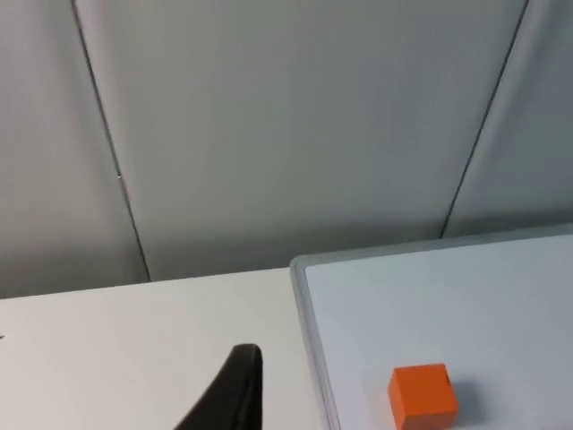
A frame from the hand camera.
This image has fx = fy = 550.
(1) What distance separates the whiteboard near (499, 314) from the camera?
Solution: 63.5 centimetres
